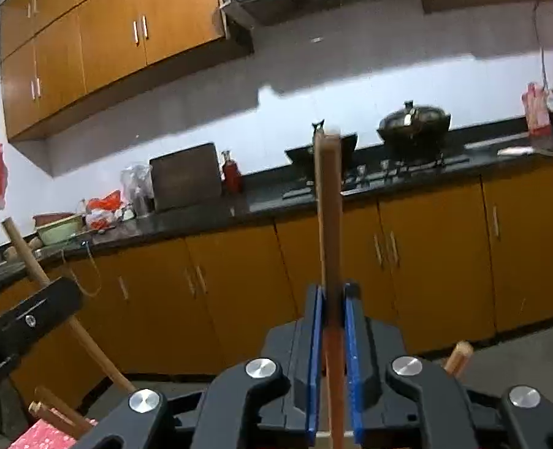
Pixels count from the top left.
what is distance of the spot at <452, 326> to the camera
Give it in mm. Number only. 1320
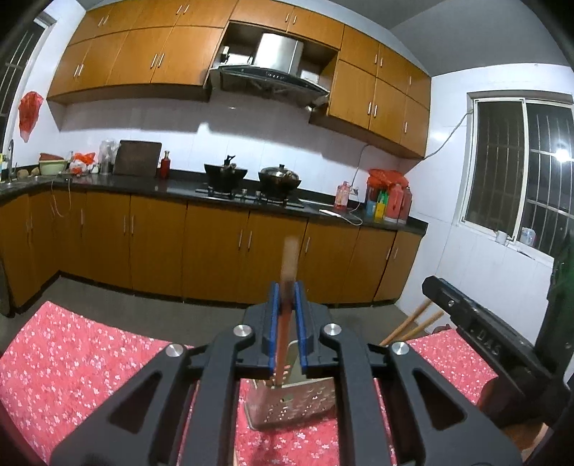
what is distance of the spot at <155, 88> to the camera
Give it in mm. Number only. 1140
